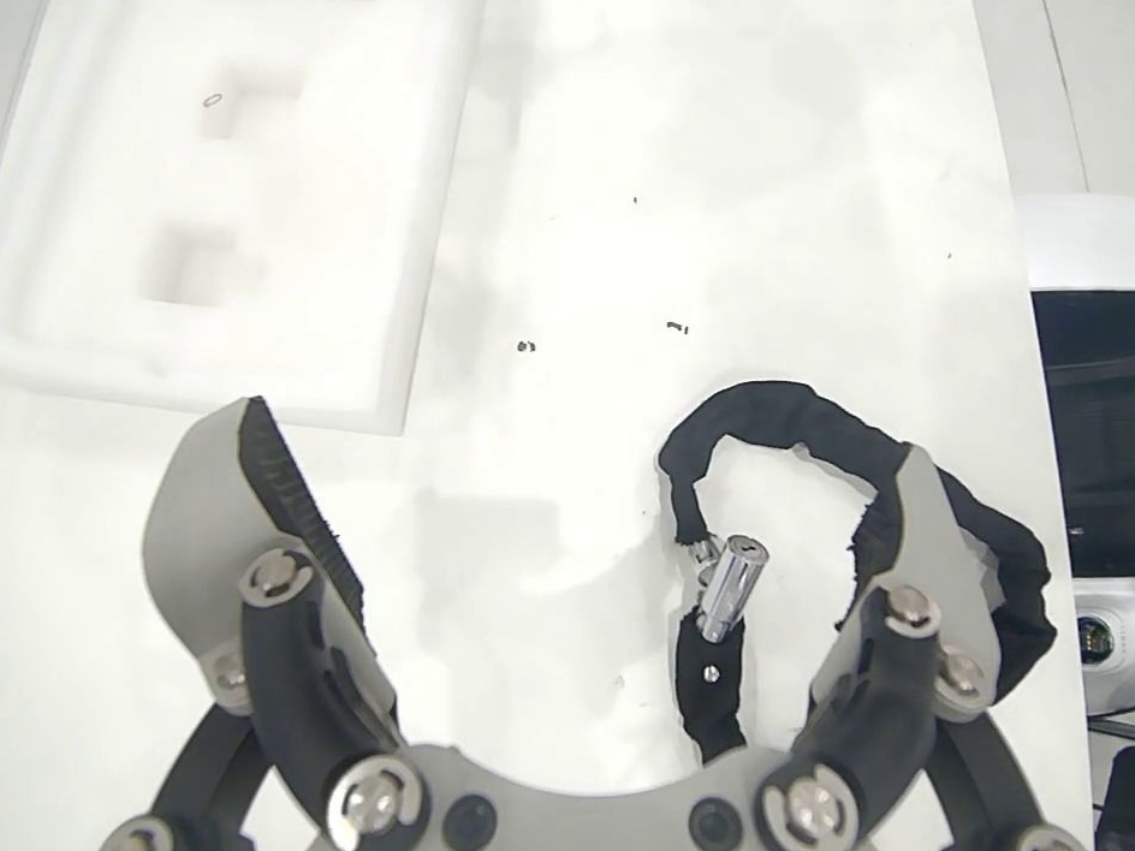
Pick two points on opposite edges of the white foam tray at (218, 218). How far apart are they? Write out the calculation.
Physical size ≈ 22.0 cm
Opposite edges: (43, 106), (447, 183)
Size in pixels = √((447 − 43)² + (183 − 106)²) = 411 px
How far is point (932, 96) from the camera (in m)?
0.349
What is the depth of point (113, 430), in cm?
27.9
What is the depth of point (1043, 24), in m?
1.128
